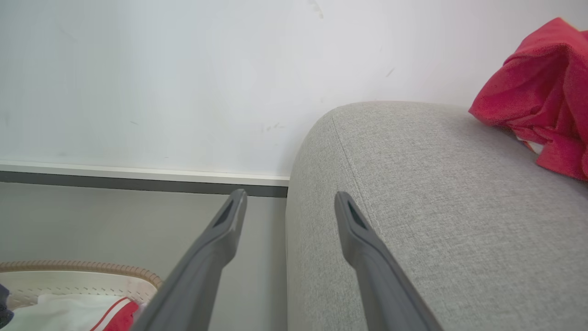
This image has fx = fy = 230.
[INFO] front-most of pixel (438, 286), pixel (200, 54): Pixel (438, 286)
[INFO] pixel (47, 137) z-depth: 473 millimetres
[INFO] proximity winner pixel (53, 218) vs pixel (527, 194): Pixel (527, 194)
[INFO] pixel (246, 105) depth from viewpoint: 454 millimetres
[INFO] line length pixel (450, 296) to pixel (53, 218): 716 millimetres
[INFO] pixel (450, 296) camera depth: 115 millimetres
